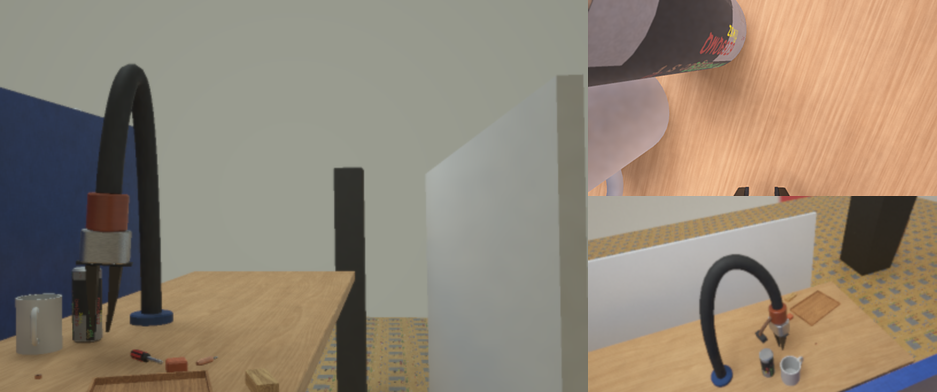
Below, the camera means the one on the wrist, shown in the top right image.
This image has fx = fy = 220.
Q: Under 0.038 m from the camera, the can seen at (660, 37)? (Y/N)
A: N.
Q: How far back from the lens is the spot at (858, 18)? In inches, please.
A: 5.8 in, roughly.
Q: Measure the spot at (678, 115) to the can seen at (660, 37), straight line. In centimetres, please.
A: About 12.8 cm, straight-line.
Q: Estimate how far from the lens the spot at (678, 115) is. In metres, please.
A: I'd estimate 0.168 m.
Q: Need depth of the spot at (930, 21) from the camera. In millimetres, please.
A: It's roughly 145 mm from the lens.
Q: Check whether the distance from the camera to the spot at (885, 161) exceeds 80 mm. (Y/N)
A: Y.
